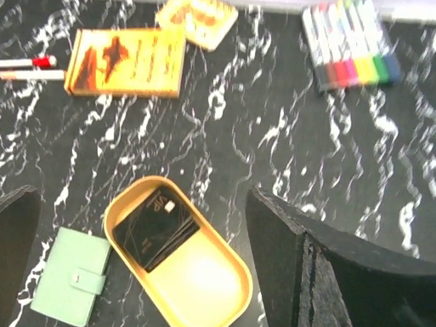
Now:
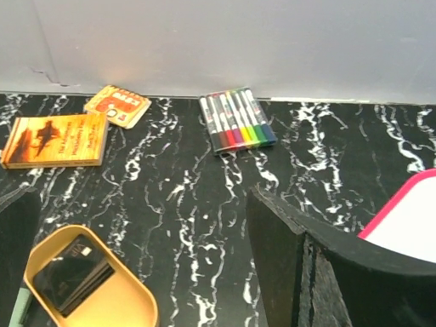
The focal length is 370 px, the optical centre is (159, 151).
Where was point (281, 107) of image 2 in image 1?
[410, 29]
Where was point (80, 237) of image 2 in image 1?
[161, 188]
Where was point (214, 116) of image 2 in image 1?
[321, 39]
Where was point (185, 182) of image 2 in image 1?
[280, 125]
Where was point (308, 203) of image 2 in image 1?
[435, 163]
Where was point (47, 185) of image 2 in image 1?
[118, 117]
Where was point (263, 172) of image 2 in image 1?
[378, 118]
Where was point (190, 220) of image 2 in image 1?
[286, 173]
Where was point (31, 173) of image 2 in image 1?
[99, 101]
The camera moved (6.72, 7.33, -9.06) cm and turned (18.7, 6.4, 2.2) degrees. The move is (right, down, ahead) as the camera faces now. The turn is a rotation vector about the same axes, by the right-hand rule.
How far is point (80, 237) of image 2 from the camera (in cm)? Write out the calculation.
In image 1: (161, 188)
Lens distortion: small
With the camera's turn undone = (161, 188) rotated by (-18.7, -6.4, -2.2) degrees = (121, 320)
Parallax in y = 320 - 237 = 83 px
Pixels from centre = 320 - 151 = 169 px
Depth = (focal length * move down - pixels from centre * move ahead) / parallax = (370 * 7.33 - 169 * (-9.06)) / 83 = (2712.1 - (-1531.14)) / 83 = 4243.24 / 83 = 51.1 cm
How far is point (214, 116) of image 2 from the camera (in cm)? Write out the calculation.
In image 1: (321, 39)
Lens distortion: small
With the camera's turn undone = (321, 39) rotated by (-18.7, -6.4, -2.2) degrees = (266, 160)
Parallax in x = 266 - 214 = 52 px
Pixels from centre = 266 - 159 = 107 px
Depth = (focal length * move right - pixels from centre * move ahead) / parallax = (370 * 6.72 - 107 * (-9.06)) / 52 = (2486.4 - (-969.42)) / 52 = 3455.82 / 52 = 66.5 cm
